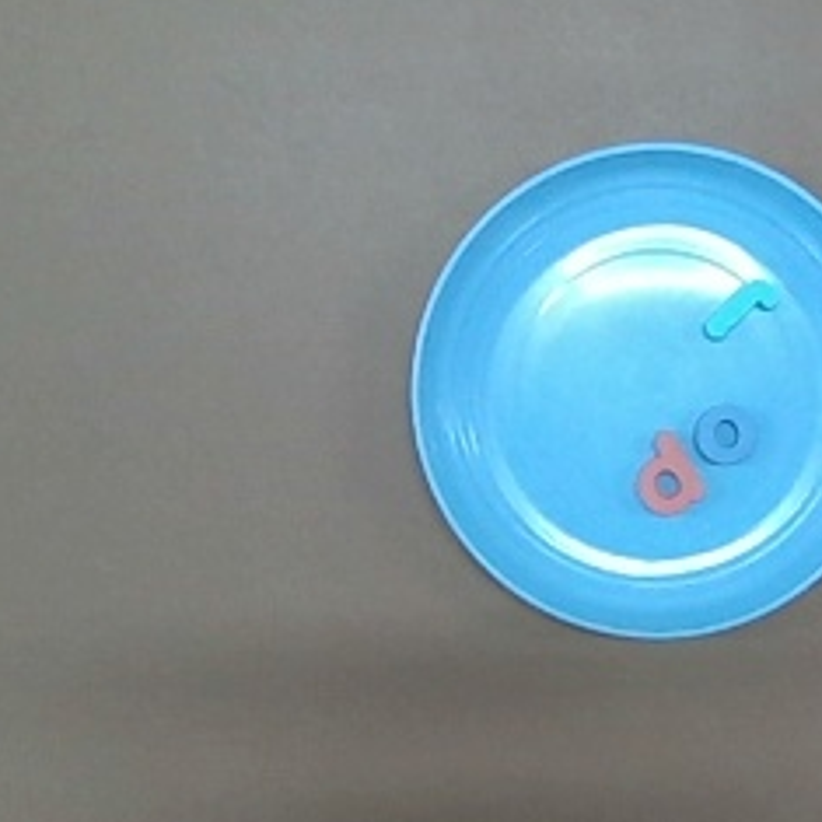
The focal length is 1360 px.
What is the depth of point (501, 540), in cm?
55.4
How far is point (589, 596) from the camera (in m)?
0.559
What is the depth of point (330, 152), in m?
0.548
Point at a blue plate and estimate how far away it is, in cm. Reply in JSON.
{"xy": [655, 369], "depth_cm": 56.1}
